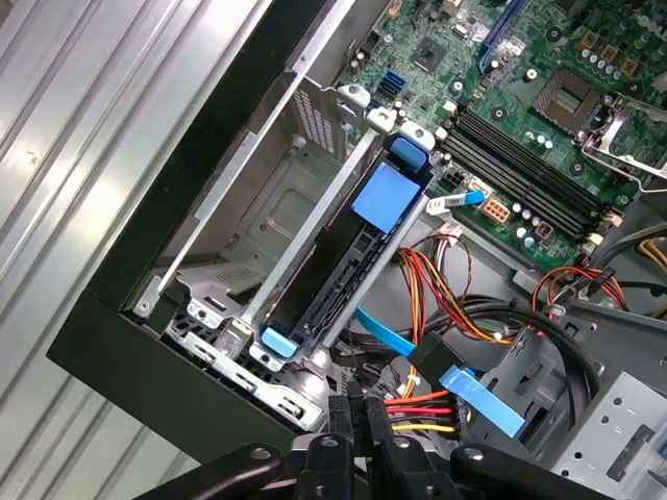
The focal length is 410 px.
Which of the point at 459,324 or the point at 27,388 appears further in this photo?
the point at 27,388

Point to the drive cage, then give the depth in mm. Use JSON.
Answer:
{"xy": [207, 302], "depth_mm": 198}

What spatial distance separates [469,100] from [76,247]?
0.35m

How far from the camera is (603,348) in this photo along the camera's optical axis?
0.834 feet

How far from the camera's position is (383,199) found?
18.9 centimetres

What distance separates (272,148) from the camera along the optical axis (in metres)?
0.30

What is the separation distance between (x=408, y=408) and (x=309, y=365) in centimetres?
7.9

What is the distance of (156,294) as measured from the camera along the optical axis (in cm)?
18.3

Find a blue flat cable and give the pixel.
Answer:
(474, 392)

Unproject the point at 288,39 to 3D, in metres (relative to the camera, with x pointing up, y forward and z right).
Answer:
(0.091, 0.172, -0.019)

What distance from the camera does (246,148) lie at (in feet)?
0.59

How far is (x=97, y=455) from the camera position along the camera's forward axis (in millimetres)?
362

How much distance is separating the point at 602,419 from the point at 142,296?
21.5 cm

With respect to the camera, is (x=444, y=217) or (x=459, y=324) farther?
(x=444, y=217)

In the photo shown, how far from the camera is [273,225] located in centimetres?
34.6

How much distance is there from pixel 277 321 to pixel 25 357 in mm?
302

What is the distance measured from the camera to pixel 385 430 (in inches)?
4.81

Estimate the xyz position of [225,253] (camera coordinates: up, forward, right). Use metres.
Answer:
(0.001, 0.343, -0.090)

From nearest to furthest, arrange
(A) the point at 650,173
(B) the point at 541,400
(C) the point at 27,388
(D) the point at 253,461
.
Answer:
(D) the point at 253,461, (A) the point at 650,173, (B) the point at 541,400, (C) the point at 27,388
